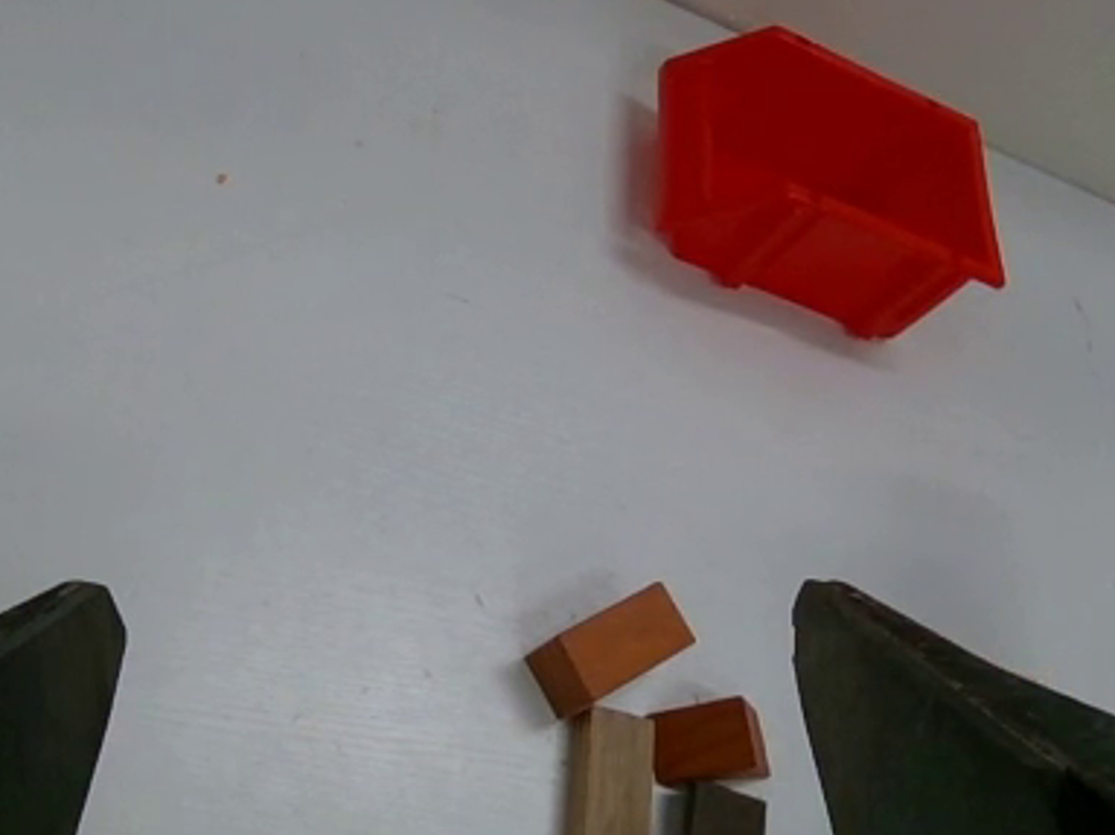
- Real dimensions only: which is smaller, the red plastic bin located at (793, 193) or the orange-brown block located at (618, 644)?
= orange-brown block
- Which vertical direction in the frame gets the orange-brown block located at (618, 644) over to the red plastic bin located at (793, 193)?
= up
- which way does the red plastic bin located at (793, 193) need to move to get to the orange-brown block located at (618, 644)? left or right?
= left
